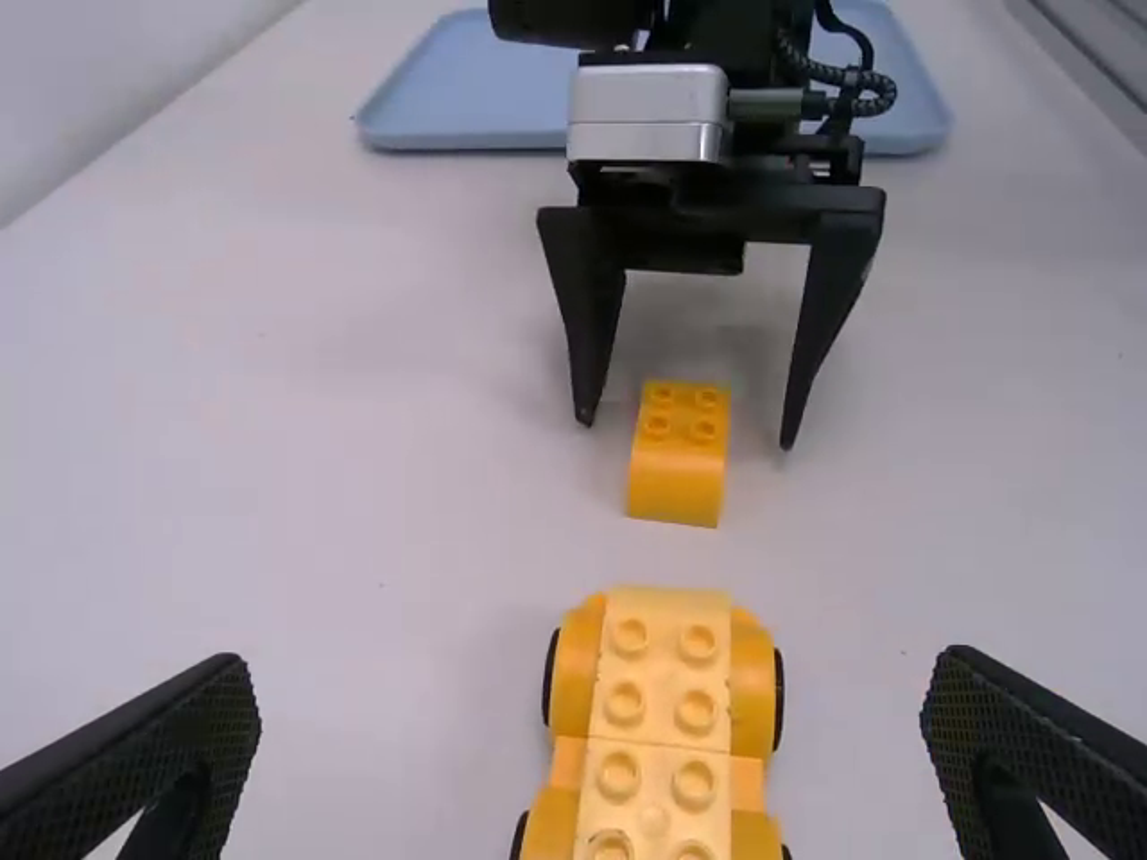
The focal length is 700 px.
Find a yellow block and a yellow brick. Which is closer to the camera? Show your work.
Yellow block: at (683, 420), depth ≈ 24.7 cm
Yellow brick: at (655, 801), depth ≈ 14.7 cm
Compare the depths: 14.7 < 24.7
Answer: yellow brick
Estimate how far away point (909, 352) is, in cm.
29.9
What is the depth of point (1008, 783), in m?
0.080
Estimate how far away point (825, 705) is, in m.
0.197
